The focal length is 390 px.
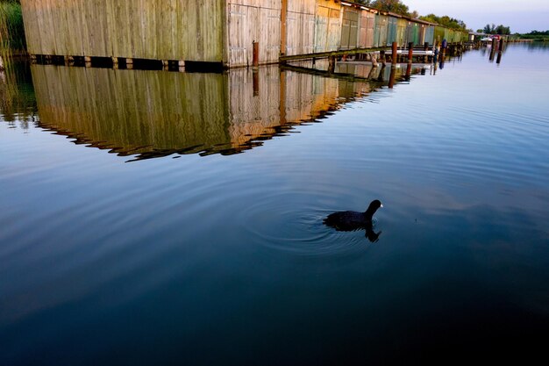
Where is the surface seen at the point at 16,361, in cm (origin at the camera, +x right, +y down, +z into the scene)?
(-193, 133, 291)

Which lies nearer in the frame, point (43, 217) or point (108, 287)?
point (108, 287)

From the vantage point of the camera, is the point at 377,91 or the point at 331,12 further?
the point at 331,12

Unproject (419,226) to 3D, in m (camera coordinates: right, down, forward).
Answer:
(1.91, 0.58, 5.13)

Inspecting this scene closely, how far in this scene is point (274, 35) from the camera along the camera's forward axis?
25.8 m

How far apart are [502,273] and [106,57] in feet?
92.6

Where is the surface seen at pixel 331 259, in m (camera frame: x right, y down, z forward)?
(0.64, 0.85, 4.31)

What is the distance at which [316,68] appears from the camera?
28.5 meters

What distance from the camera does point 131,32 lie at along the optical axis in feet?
79.8

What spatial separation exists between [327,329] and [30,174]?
6053 millimetres

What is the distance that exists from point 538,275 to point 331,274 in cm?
219

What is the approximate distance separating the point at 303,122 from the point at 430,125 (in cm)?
345

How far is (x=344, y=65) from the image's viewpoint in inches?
1309

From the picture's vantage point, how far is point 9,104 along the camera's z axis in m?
13.7

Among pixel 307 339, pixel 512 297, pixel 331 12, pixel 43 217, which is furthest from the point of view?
pixel 331 12

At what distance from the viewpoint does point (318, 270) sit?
4.10 m

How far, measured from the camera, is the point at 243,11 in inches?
869

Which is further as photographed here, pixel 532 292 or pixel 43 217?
pixel 43 217

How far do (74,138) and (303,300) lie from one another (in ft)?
24.9

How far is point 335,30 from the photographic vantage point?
108 feet

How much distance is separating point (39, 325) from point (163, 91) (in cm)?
1337

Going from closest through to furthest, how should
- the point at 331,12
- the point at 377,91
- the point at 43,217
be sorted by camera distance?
the point at 43,217, the point at 377,91, the point at 331,12

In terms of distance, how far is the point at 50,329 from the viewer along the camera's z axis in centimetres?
324
